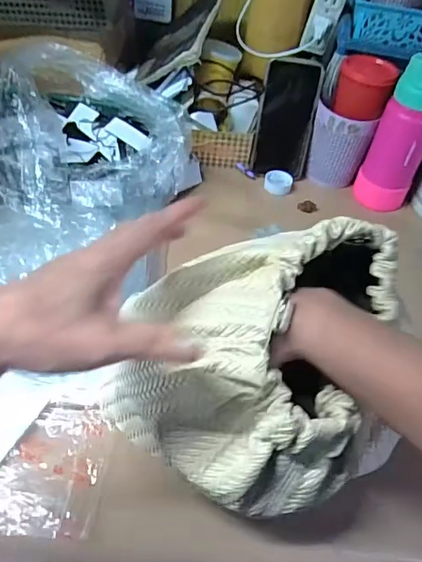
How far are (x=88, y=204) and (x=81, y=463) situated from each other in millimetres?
301

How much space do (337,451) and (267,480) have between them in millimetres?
56

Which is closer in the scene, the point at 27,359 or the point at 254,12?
the point at 27,359

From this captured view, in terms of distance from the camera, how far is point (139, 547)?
417 millimetres

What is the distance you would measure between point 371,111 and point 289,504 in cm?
55.7

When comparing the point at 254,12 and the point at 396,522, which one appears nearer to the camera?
the point at 396,522

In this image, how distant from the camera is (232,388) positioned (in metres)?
0.287

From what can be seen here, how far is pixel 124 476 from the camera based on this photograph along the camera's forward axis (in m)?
0.426

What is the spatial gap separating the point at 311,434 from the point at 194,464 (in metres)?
0.090

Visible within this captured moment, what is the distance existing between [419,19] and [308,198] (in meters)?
0.277

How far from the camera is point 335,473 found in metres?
0.318

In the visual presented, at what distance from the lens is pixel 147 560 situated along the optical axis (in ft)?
1.370

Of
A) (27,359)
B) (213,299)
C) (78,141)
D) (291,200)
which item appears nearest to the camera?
(27,359)

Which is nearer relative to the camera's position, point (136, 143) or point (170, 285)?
point (170, 285)

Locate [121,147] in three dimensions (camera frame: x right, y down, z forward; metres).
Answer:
(-0.126, -0.188, 0.667)

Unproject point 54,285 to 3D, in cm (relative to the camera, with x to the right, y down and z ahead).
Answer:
(-7.9, 0.2, 23.9)

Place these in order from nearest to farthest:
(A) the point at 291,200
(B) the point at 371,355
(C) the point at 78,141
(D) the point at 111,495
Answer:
1. (B) the point at 371,355
2. (D) the point at 111,495
3. (C) the point at 78,141
4. (A) the point at 291,200

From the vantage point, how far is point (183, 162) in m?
0.645

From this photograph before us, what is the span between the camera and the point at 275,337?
0.287 metres

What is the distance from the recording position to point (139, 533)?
1.379 feet

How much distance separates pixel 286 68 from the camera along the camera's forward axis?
101.1cm

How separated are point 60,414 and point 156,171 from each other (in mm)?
335

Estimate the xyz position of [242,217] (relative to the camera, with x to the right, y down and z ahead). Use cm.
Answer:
(5.0, -10.0, 75.5)
